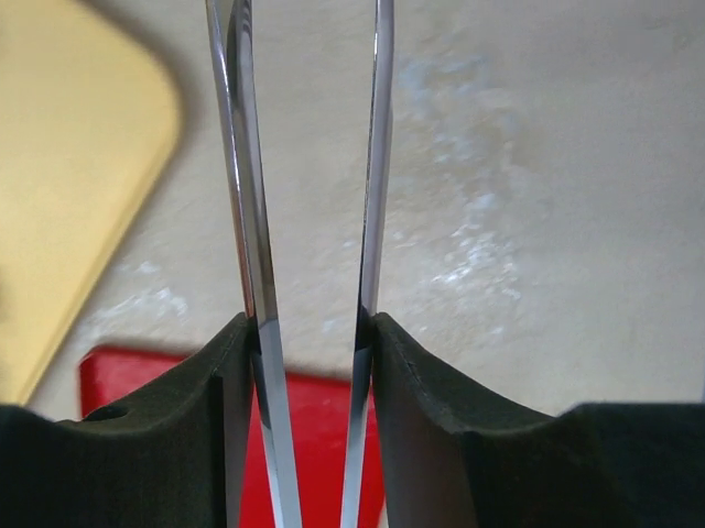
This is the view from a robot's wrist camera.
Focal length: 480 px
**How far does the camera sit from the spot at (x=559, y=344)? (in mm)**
287 millimetres

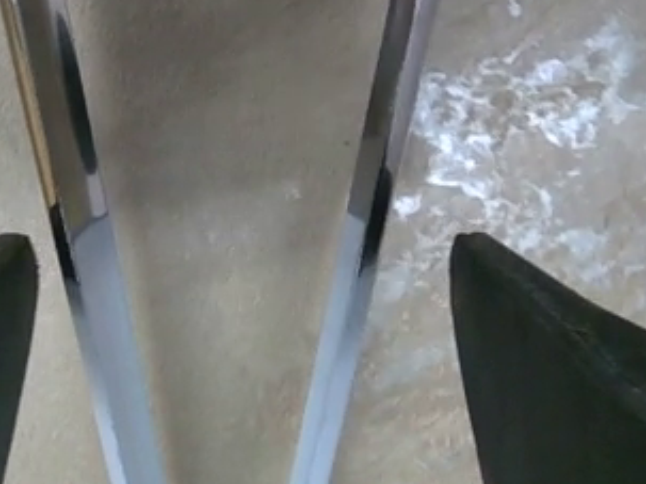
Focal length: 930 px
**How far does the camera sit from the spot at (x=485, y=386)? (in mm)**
134 millimetres

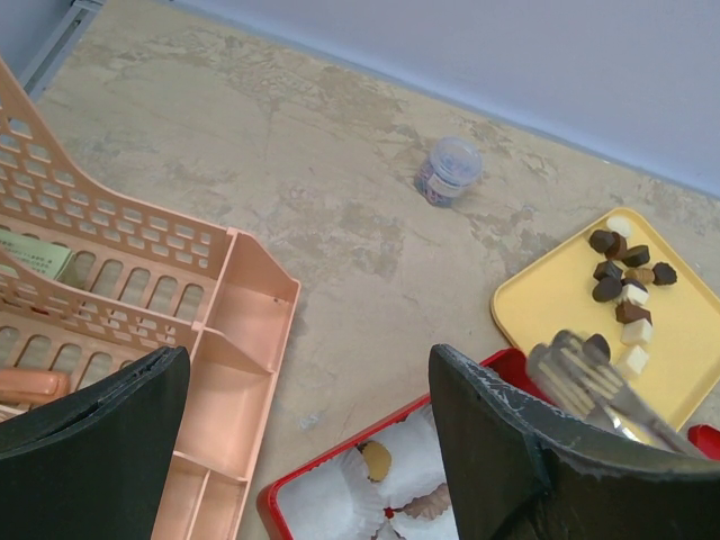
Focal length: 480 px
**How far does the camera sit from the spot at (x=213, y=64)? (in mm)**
556 millimetres

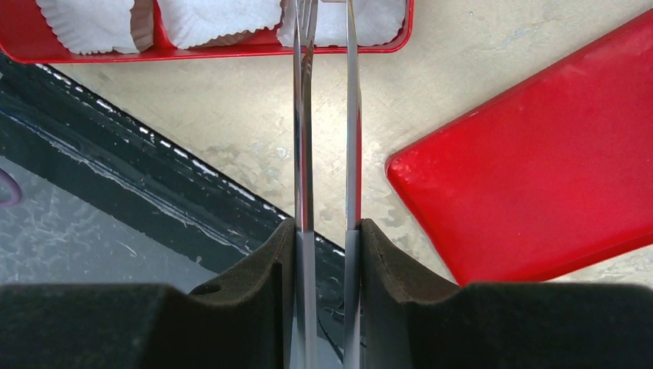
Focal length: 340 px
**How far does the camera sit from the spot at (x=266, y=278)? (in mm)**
81 millimetres

